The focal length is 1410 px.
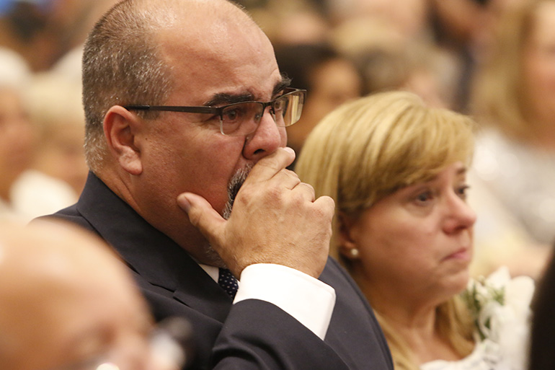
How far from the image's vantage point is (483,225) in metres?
7.16

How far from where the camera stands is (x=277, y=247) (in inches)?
119

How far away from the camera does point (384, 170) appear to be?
4254 mm

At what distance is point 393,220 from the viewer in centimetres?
432

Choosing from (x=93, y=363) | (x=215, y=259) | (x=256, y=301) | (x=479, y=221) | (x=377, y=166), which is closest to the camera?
(x=93, y=363)

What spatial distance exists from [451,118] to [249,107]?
1391 millimetres

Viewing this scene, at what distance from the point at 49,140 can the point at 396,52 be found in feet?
7.57

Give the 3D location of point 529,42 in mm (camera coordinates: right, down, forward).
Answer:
(1450, -821, 8109)

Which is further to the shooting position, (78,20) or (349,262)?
(78,20)

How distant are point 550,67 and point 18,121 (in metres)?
3.00

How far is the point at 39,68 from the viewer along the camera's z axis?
7.57m

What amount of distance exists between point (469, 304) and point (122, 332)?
3.86 metres

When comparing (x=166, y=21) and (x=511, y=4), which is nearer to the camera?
(x=166, y=21)

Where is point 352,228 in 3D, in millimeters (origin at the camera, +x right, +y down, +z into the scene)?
(241, 141, 4504)

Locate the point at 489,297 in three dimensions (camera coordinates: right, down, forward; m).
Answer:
(0.73, 0.39, 4.84)

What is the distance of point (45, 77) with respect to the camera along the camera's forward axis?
742cm

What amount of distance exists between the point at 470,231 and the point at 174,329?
133 inches

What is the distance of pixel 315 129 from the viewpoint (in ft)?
15.3

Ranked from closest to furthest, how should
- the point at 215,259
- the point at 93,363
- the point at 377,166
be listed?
the point at 93,363 < the point at 215,259 < the point at 377,166

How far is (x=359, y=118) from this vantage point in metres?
4.45

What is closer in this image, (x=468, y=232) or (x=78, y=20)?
(x=468, y=232)

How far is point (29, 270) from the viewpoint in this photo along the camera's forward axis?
43.5 inches

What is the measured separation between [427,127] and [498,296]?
2.51ft
